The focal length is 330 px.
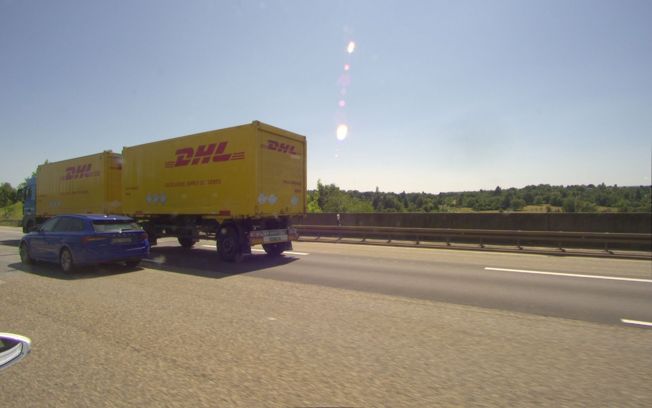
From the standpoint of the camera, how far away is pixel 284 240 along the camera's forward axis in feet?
35.8

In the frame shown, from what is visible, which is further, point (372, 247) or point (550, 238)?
point (372, 247)

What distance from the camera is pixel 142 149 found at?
505 inches

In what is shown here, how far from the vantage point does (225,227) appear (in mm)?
10686

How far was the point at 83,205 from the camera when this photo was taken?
1550 centimetres

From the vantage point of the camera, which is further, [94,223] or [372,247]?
[372,247]

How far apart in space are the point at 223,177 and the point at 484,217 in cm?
1091

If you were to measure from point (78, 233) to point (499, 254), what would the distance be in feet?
43.1

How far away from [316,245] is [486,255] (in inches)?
275

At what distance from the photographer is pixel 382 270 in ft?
28.7

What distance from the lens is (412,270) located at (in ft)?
29.0

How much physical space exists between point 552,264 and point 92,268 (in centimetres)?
1310

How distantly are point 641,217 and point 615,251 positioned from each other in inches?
58.4

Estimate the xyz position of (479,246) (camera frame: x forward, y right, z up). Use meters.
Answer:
(13.65, 6.28, -1.42)

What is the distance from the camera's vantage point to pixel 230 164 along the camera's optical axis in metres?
10.2

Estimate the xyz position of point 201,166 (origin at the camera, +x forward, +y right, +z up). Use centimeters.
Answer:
(1090, -409, 137)

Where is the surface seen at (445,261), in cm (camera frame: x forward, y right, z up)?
(1053, 375, -155)

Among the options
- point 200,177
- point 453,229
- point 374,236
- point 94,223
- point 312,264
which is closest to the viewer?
point 94,223

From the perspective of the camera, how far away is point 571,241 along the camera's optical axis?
1187 cm

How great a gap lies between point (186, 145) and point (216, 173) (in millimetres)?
1829

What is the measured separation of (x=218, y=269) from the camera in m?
8.81

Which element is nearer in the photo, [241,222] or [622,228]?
[241,222]

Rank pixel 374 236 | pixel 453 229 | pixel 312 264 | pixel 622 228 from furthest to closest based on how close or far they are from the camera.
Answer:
pixel 374 236 → pixel 453 229 → pixel 622 228 → pixel 312 264
